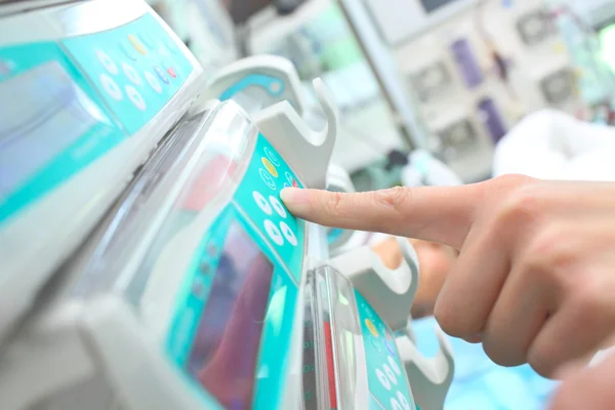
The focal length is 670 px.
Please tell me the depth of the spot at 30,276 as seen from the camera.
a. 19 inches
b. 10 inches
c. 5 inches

b

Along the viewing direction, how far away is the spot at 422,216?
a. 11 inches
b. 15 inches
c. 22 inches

b

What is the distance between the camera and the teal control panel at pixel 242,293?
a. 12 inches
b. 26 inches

a

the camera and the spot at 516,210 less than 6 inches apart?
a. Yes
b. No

b

